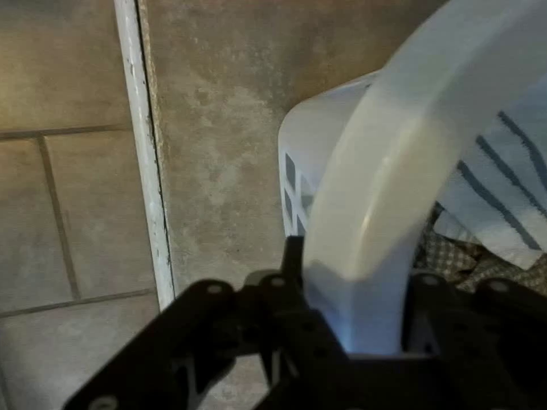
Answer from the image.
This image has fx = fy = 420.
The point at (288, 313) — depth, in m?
0.107 m
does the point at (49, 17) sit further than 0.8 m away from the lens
no
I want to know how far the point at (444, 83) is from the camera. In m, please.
0.102 m
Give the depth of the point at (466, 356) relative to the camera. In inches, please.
3.5 in
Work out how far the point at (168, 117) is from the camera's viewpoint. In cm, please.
32.2 cm
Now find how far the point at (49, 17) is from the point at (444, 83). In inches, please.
25.4 in
